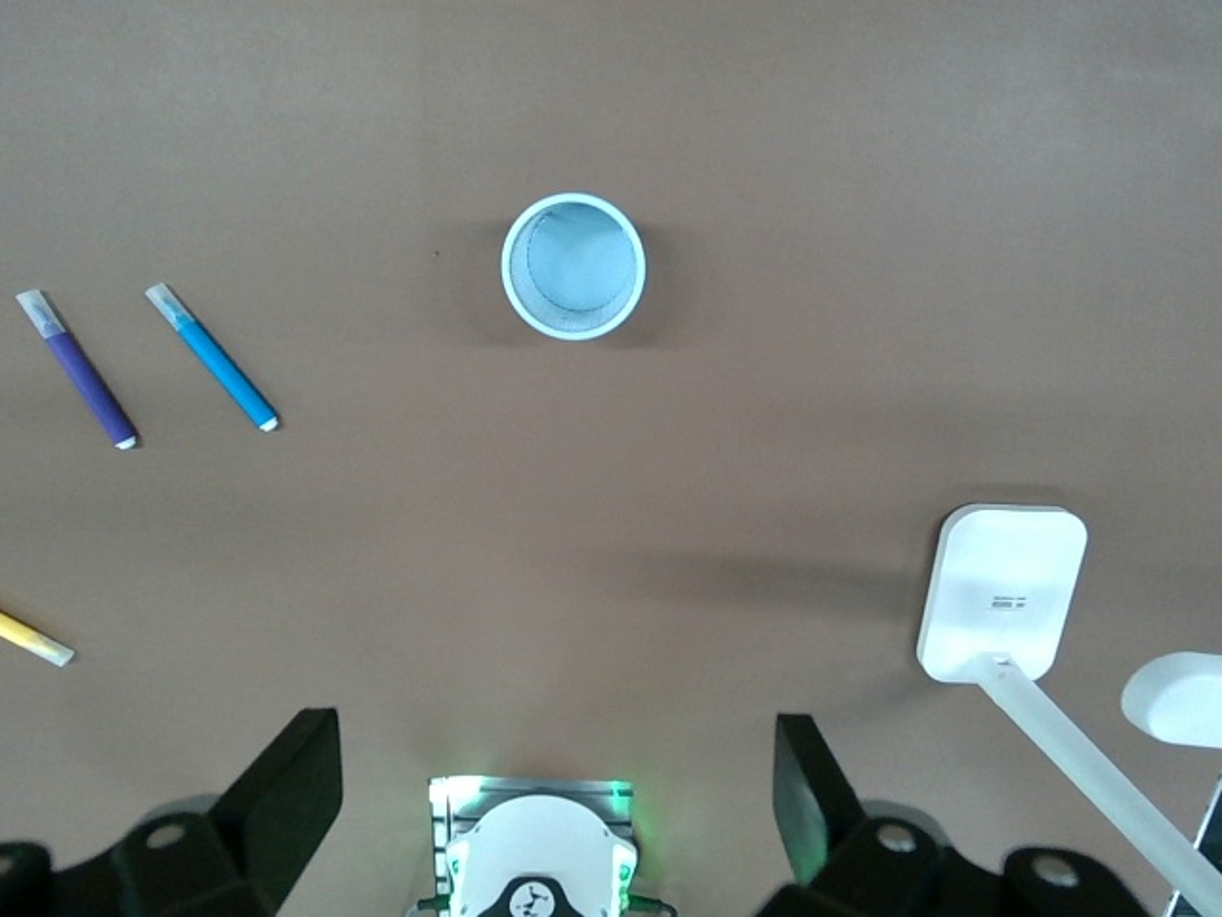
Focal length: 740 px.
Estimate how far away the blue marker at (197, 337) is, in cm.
54.0
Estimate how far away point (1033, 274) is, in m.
0.554
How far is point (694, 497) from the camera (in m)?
0.613
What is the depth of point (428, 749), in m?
0.696
